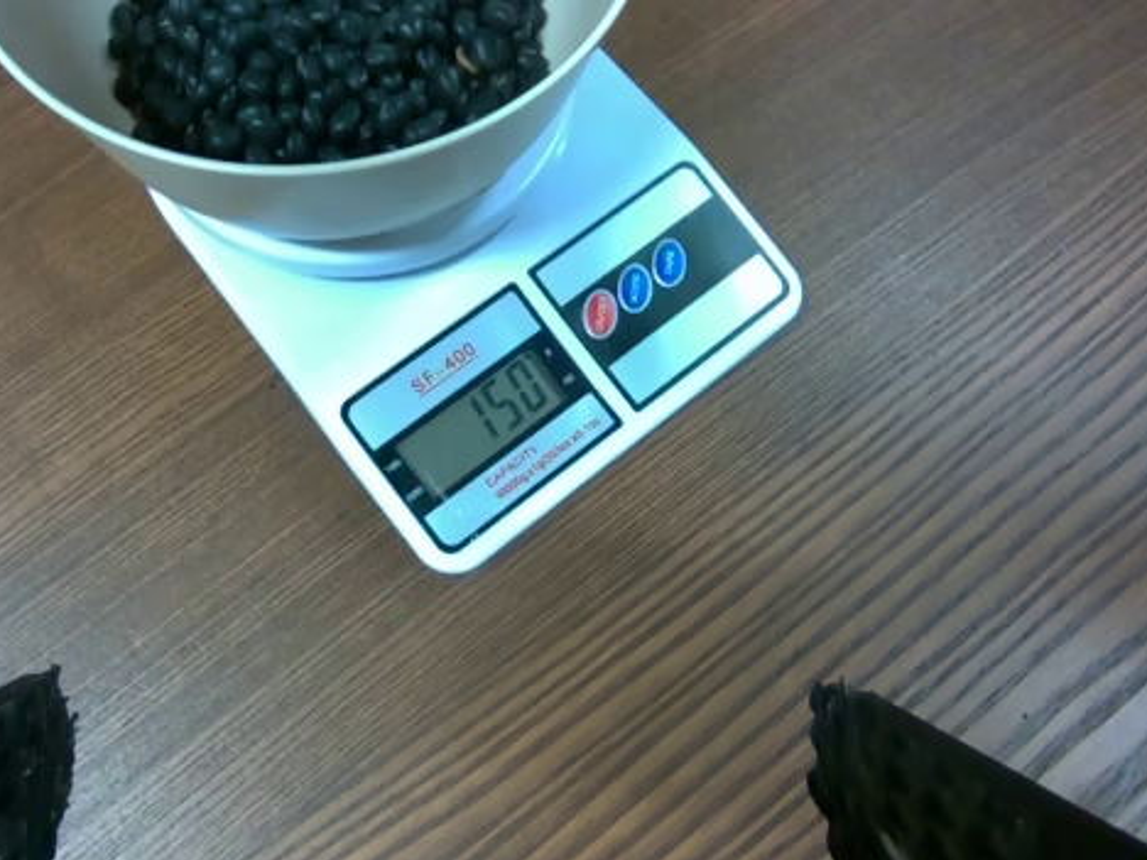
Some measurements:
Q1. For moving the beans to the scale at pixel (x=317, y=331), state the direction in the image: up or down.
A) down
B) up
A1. A)

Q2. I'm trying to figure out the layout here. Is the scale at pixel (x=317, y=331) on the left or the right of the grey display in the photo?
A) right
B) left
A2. B)

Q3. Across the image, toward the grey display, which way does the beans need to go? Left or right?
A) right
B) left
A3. A)

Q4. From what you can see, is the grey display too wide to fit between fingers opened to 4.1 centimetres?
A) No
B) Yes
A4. A)

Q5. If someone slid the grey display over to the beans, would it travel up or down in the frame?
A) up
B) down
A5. A)

